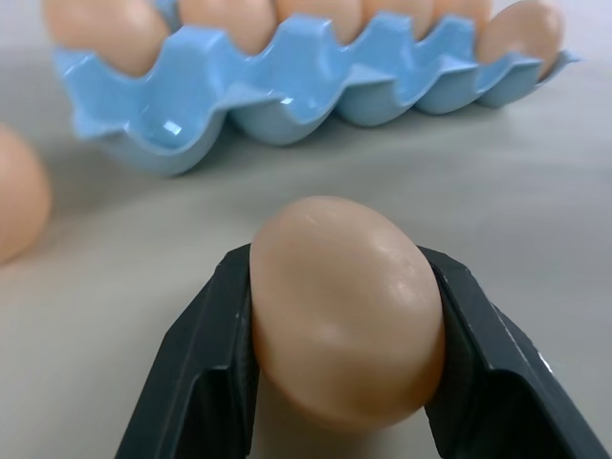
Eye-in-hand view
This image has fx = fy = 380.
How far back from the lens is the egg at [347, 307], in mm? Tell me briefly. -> The depth of the egg at [347, 307] is 66 millimetres.
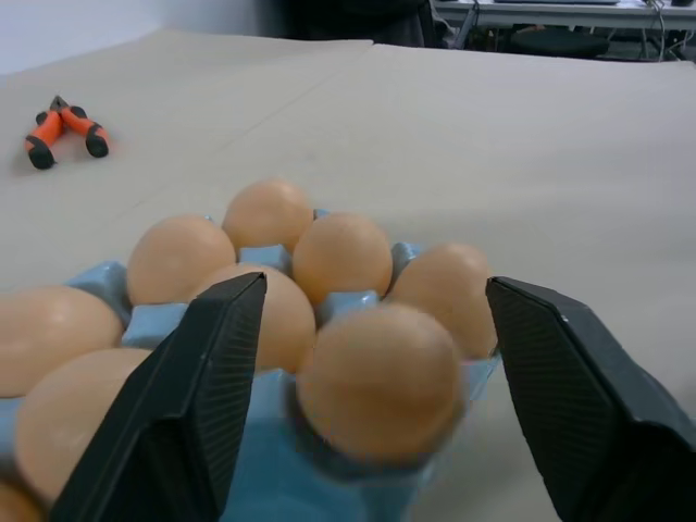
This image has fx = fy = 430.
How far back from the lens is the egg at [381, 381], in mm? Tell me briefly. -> The depth of the egg at [381, 381] is 100 millimetres.
